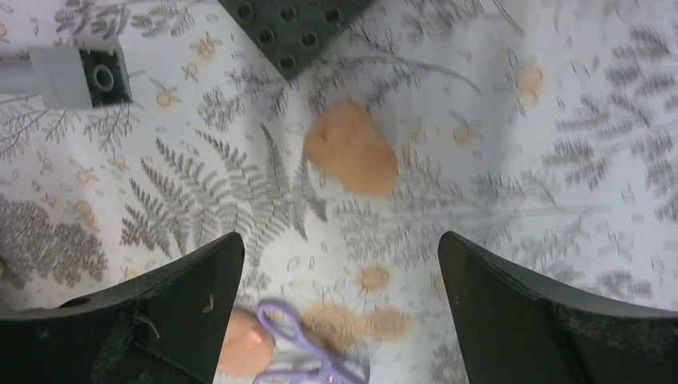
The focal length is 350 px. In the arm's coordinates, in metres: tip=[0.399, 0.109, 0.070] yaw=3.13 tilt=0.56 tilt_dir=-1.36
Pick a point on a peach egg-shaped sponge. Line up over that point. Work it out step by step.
Peach egg-shaped sponge: at (352, 158)
Spot straight below the gripper: (356, 191)
Error right in the picture ~ 0.001 m
Error up in the picture ~ 0.028 m
Picture right, in the arm's axes = (cos(yaw), sin(yaw)) = (cos(3.13), sin(3.13)) = (-1.000, 0.012)
Picture up, in the arm's axes = (-sin(yaw), cos(yaw)) = (-0.012, -1.000)
Move = error right * picture right + error up * picture up = 0.001 * (-1.000, 0.012) + 0.028 * (-0.012, -1.000) = (-0.001, -0.028) m
Target = tip + move = (0.399, 0.109) + (-0.001, -0.028) = (0.398, 0.081) m
Distance to move = sqrt((-0.001)**2 + (-0.028)**2) = 0.028 m
Lined up to begin with (within 0.02 m)? 0.028 >= 0.02, so no
